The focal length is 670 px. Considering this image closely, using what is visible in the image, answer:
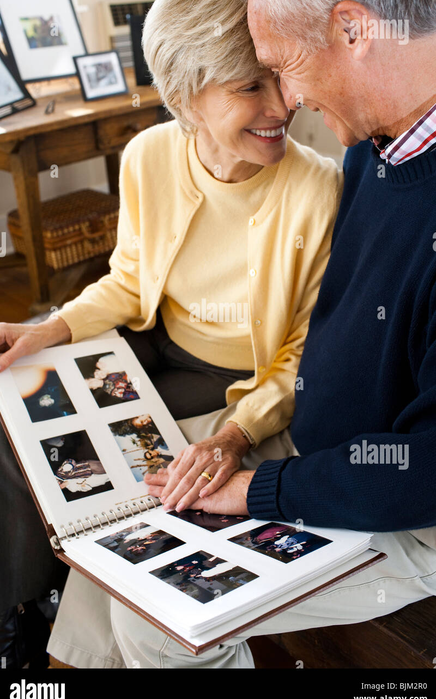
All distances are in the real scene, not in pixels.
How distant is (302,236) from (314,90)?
13.2 inches

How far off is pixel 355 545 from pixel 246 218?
0.69 m

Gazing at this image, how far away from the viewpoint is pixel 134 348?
1.49m

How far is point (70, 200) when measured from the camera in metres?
3.25

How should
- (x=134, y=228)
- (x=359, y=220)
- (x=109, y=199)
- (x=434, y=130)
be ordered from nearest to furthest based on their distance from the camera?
(x=434, y=130), (x=359, y=220), (x=134, y=228), (x=109, y=199)

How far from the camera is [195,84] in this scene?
1.16 m

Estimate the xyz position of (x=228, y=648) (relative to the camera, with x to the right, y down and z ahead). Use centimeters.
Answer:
(1, 43, 98)

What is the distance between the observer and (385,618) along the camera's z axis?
3.45 ft

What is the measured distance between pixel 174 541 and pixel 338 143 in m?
3.70

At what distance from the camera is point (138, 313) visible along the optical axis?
1533 mm

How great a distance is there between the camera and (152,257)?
1.42 metres

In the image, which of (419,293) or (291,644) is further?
(291,644)

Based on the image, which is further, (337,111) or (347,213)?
(347,213)

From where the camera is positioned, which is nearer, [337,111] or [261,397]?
[337,111]

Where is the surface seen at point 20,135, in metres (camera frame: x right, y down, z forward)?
(-0.72, -0.78, 2.43)

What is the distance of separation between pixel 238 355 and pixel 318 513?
1.77 ft

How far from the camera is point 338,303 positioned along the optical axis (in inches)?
45.9

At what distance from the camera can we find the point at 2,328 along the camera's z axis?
1.28 metres

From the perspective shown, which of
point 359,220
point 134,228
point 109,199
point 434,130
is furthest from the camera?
point 109,199

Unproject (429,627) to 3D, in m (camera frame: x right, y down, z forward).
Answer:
(0.32, 0.42, 1.02)

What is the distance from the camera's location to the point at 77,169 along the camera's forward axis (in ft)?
12.2

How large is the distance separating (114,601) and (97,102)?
7.59 ft

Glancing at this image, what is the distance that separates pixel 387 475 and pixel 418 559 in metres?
0.19
